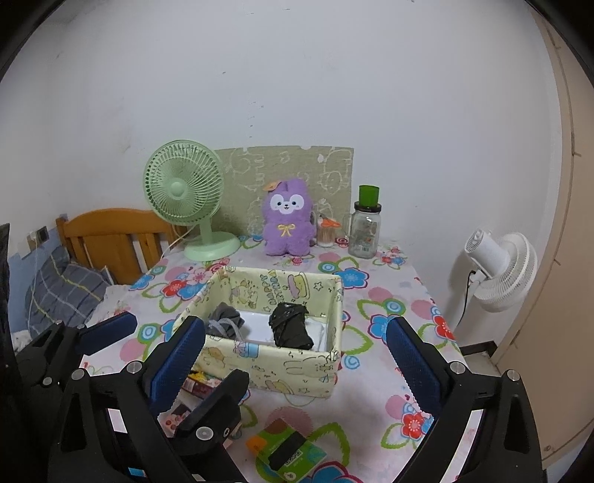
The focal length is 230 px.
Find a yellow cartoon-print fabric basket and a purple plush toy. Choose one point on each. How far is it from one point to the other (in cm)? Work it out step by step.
Yellow cartoon-print fabric basket: at (289, 371), depth ≈ 22.4 cm
Purple plush toy: at (289, 230), depth ≈ 58.4 cm
Gap across the image ≈ 18.7 cm
Depth gap = 58.4 - 22.4 = 36.0 cm
Total distance = √(gap across the image² + depth gap²) = √(18.7² + 36.0²) = 40.6 cm
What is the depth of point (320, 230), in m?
0.634
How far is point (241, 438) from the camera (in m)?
0.199
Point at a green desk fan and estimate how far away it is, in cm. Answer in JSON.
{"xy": [182, 180], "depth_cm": 44.5}
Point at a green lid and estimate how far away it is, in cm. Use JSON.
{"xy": [368, 193], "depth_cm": 52.5}
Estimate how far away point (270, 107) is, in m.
0.559
